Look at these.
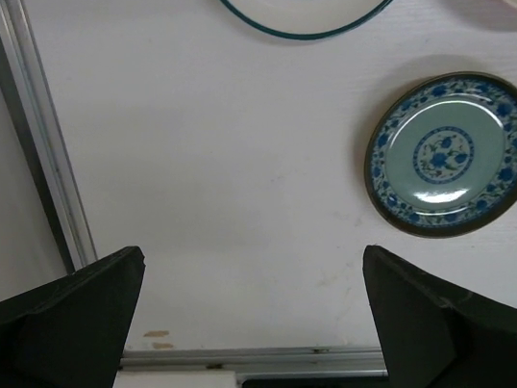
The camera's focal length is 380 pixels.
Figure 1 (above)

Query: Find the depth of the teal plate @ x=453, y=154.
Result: approximately 34 cm
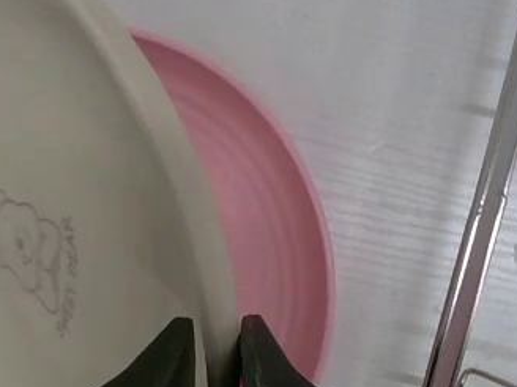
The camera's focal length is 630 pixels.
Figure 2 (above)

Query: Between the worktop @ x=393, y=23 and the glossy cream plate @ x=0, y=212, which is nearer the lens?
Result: the glossy cream plate
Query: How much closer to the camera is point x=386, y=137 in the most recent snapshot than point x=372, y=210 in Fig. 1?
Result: 12 cm
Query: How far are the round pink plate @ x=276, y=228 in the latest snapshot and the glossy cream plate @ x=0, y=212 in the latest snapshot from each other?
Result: approximately 10 cm
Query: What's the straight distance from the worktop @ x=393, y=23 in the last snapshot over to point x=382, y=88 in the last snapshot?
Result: approximately 3 cm
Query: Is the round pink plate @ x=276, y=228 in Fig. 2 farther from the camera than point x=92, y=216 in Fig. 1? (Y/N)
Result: N
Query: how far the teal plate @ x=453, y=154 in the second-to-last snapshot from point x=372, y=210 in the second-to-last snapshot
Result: approximately 9 cm
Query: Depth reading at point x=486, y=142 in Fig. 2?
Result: approximately 24 cm
